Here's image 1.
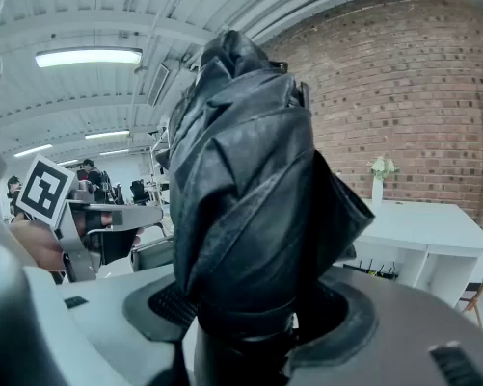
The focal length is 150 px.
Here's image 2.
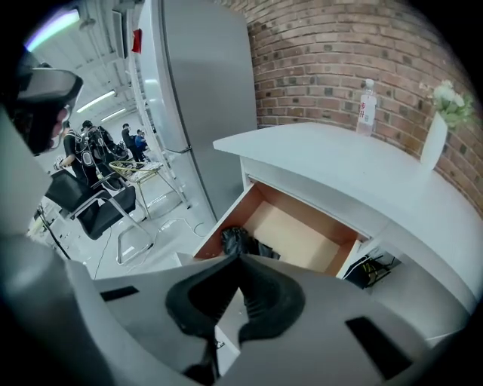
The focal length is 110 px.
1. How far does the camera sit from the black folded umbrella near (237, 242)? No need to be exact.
27 cm.
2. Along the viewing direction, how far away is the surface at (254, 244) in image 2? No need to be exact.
28 cm.
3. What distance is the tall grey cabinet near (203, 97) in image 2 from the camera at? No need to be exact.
41 cm.
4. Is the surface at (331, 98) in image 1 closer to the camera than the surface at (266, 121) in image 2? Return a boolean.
False
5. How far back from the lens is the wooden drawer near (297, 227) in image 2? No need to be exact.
29 cm.
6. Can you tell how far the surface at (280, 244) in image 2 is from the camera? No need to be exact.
28 cm.
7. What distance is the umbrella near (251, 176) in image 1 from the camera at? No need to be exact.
6 cm.
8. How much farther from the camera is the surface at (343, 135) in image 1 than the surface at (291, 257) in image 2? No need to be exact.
72 cm.
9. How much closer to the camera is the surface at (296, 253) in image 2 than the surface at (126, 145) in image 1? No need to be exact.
364 cm.
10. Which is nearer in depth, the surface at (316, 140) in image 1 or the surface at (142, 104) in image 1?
The surface at (316, 140) in image 1.
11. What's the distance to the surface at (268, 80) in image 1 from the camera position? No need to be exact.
6 cm.
